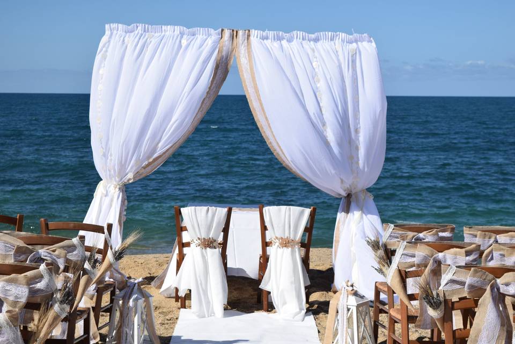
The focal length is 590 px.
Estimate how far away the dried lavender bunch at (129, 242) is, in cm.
364.3
